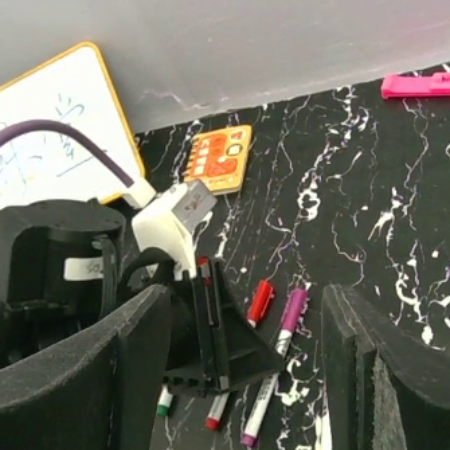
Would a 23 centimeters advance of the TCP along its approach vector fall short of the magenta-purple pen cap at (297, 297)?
no
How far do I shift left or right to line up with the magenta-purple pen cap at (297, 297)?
The side-to-side move that centers the gripper on the magenta-purple pen cap at (297, 297) is 3.3 centimeters to the right.
